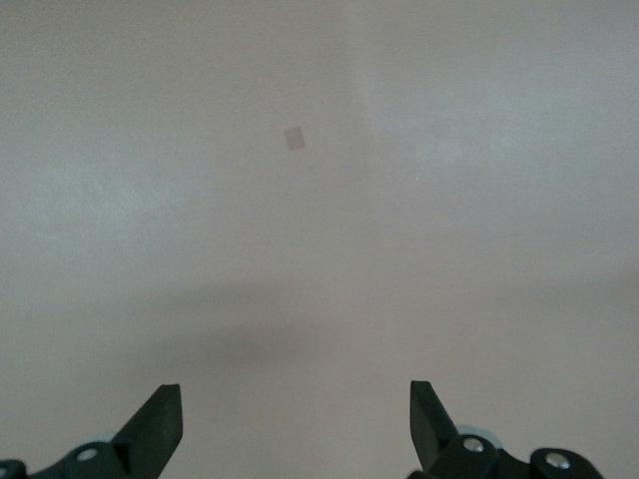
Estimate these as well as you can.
Input: How far is point 438,238 from me, looking through this camera? (in inches)
Output: 21.3 inches
Input: What distance is point 145,130 from the camera at? (in inches)
Output: 21.6 inches
Input: Tell me which of point 15,363 and point 597,91 is more distant from the lens.
Output: point 15,363
Input: how far point 597,91 from point 145,130
(in inches)
Output: 24.4 inches
Input: Quick one: depth of point 57,130? (in inches)
Output: 21.8 inches
Input: i need the depth for point 200,388
(in inches)
Output: 22.9 inches
Input: Please report the distance between the lens and point 251,79. (in inches)
Output: 21.0 inches
